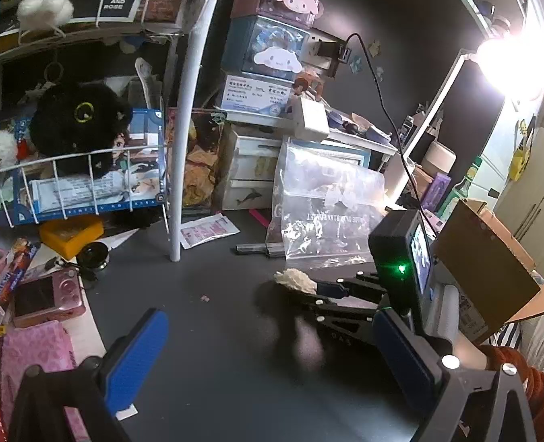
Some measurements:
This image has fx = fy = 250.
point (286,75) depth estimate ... 29.9cm
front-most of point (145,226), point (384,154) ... point (145,226)
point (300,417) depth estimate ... 17.1cm
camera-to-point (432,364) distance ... 6.0cm
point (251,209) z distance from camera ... 40.3cm
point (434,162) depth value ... 58.0cm
